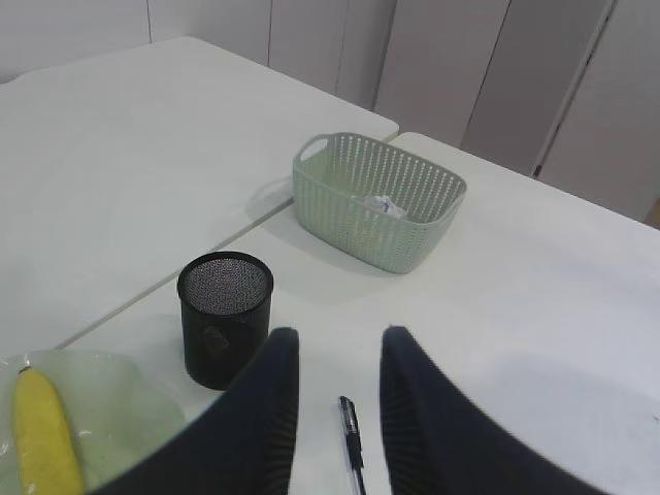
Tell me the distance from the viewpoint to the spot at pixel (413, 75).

216.2 cm

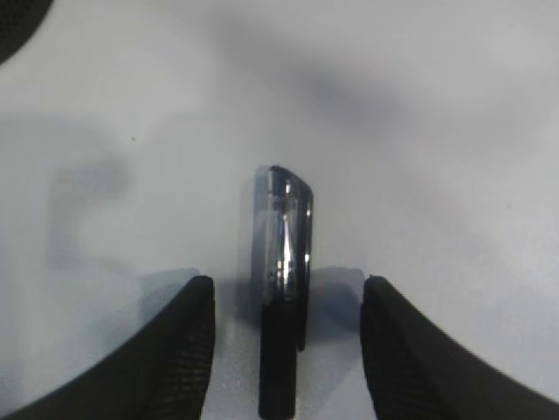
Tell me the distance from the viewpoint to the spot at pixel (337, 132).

12.5 cm

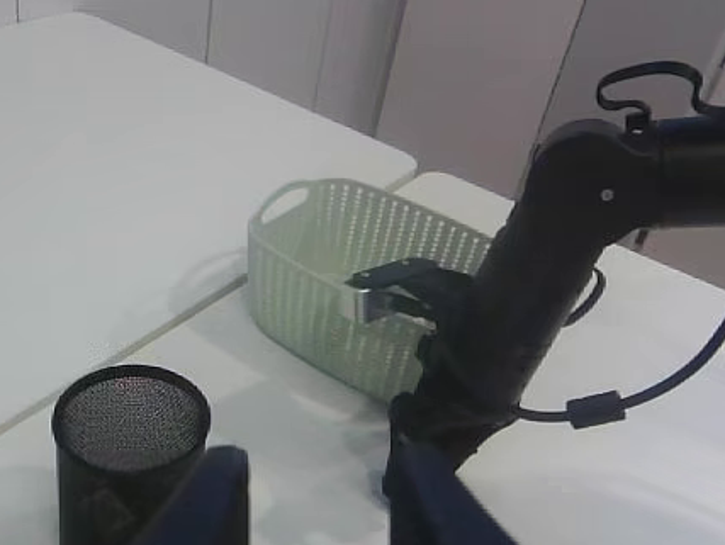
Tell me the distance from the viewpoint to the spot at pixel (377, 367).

62.6 cm

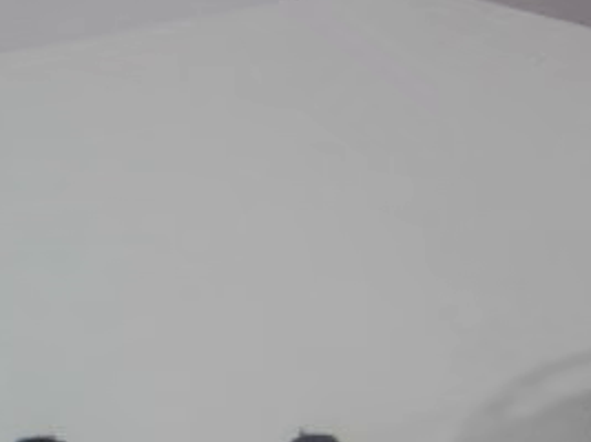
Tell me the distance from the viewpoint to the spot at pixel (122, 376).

42.6 cm

